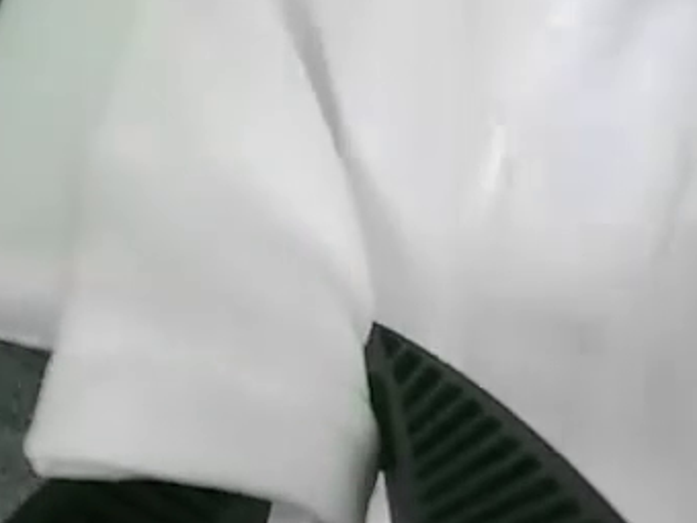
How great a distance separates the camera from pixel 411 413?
11.2 cm

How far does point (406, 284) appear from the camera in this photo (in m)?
0.141

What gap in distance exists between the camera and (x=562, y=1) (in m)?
0.122

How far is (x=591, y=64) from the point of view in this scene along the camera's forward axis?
0.127m

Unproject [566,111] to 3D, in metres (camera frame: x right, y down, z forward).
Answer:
(0.032, -0.022, 0.131)

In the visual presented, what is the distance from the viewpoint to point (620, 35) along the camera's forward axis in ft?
0.411

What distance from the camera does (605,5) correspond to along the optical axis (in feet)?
0.402

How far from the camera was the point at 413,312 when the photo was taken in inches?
5.65

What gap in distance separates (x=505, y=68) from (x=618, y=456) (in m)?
0.075

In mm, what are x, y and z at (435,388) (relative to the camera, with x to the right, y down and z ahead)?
(11, 16, 116)

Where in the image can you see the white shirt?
(240, 316)

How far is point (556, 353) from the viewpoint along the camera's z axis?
0.502 ft
